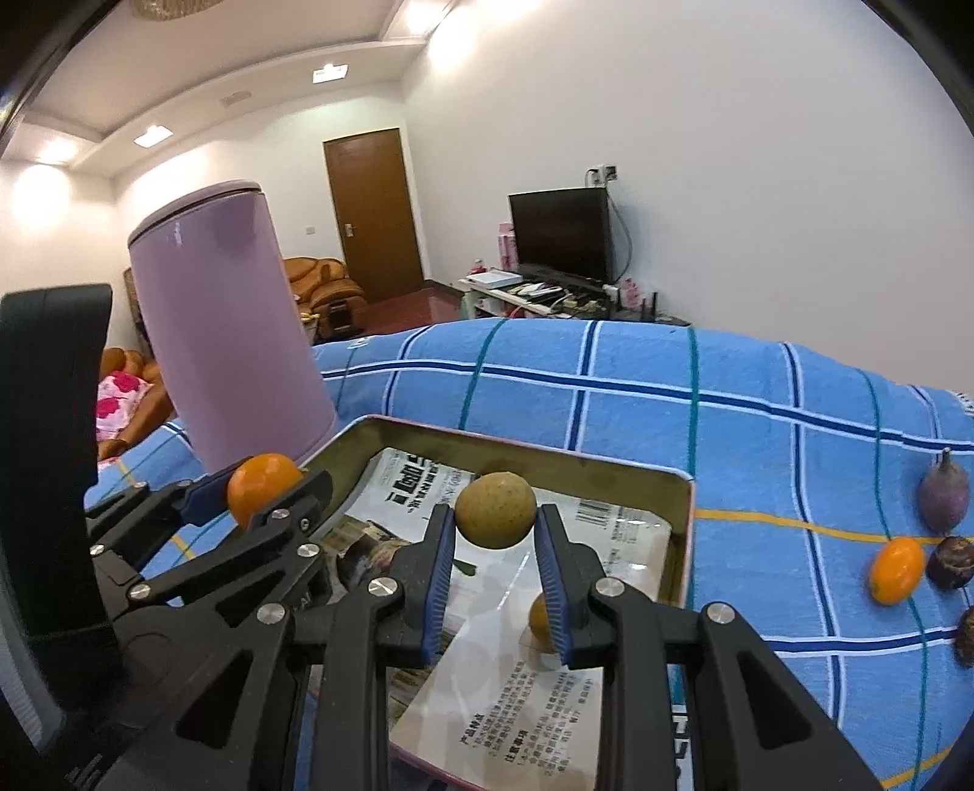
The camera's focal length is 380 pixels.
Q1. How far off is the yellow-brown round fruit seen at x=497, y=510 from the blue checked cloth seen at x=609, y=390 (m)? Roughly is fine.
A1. 0.16

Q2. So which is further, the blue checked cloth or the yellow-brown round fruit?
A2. blue checked cloth

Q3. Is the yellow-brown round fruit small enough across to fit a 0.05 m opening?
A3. yes

